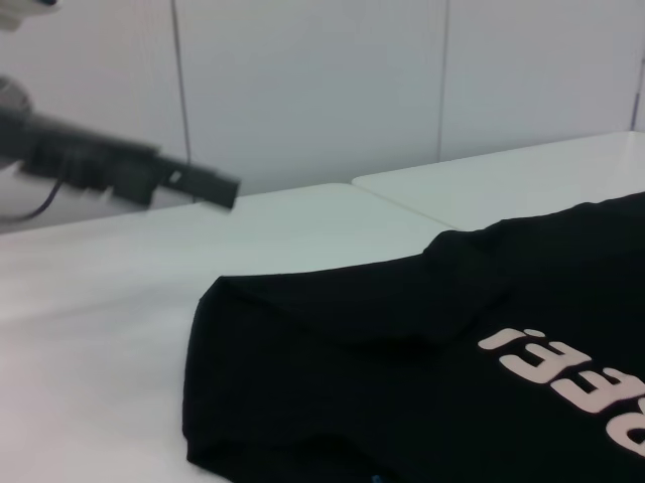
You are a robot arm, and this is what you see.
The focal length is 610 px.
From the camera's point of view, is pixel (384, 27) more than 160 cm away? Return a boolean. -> false
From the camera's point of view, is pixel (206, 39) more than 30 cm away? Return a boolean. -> true
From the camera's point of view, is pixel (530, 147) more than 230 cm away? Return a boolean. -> false
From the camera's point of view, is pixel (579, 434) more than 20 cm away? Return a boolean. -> true
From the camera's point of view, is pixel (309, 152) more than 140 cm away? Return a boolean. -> false
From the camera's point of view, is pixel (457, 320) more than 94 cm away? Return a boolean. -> false
